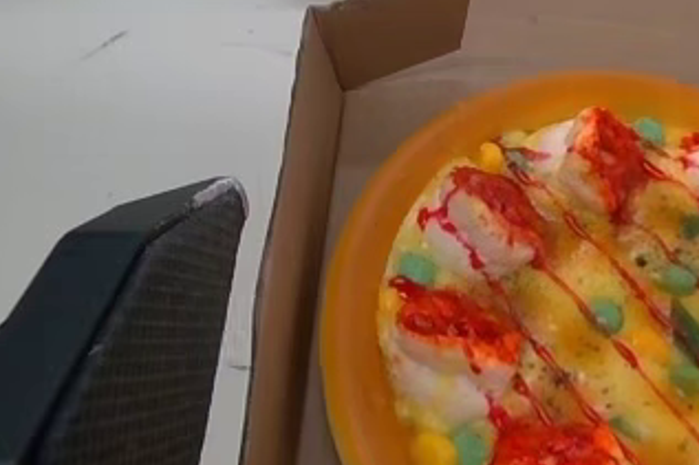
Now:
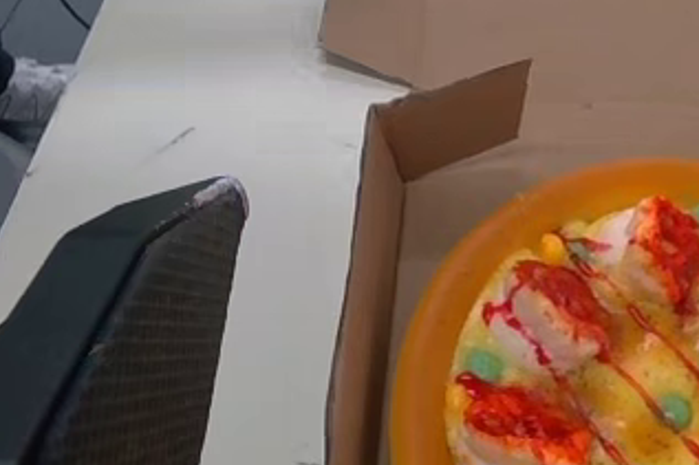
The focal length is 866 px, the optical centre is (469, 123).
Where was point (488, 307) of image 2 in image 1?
[423, 212]
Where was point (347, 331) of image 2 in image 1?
[278, 231]
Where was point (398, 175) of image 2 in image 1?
[336, 82]
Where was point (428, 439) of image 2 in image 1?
[360, 340]
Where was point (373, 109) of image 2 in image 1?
[311, 11]
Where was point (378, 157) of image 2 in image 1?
[315, 63]
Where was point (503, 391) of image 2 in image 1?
[436, 294]
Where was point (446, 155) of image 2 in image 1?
[386, 63]
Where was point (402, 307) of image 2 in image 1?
[337, 213]
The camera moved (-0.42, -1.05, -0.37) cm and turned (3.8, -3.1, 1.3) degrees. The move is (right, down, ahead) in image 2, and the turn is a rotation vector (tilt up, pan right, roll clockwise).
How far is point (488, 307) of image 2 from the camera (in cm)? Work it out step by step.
In image 1: (423, 212)
Lens distortion: small
With the camera's turn undone = (423, 212) rotated by (-3.8, 3.1, -1.3) degrees = (472, 271)
Parallax in y = 271 - 307 = -36 px
Pixels from centre = 271 - 123 = 148 px
Depth = (focal length * move down - pixels from centre * move ahead) / parallax = (866 * (-1.05) - 148 * (-0.37)) / (-36) = (-909.3 - (-54.76)) / (-36) = -854.54 / (-36) = 23.7 cm
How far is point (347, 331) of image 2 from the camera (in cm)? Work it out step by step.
In image 1: (278, 231)
Lens distortion: small
With the camera's turn undone = (278, 231) rotated by (-3.8, 3.1, -1.3) degrees = (328, 292)
Parallax in y = 292 - 331 = -39 px
Pixels from centre = 292 - 123 = 169 px
Depth = (focal length * move down - pixels from centre * move ahead) / parallax = (866 * (-1.05) - 169 * (-0.37)) / (-39) = (-909.3 - (-62.53)) / (-39) = -846.77 / (-39) = 21.7 cm
